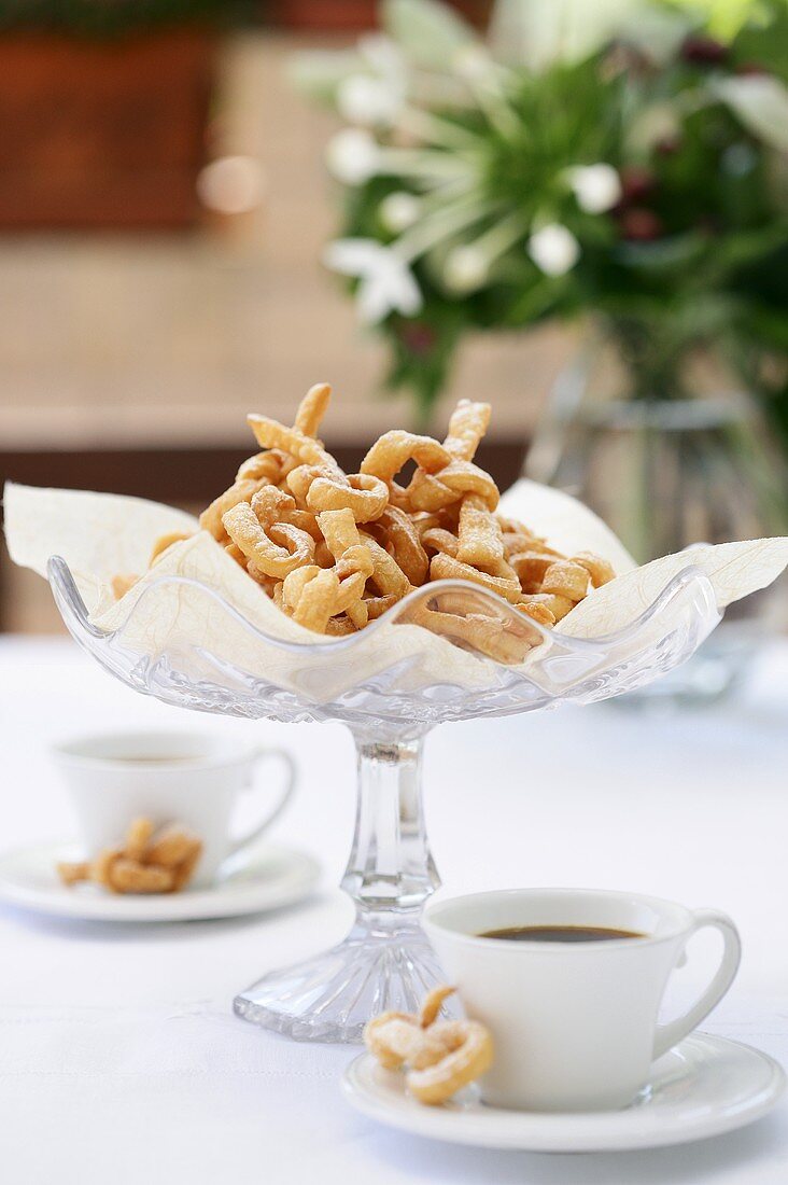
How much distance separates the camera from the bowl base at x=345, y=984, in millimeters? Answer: 919 millimeters
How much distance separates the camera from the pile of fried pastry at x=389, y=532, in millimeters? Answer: 925 millimeters
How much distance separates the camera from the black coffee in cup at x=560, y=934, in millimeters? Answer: 829 millimeters
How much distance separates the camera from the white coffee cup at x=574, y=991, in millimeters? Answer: 774 millimeters
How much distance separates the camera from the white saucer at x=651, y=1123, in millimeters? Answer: 762 millimeters
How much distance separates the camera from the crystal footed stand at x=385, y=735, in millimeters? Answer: 922 millimeters
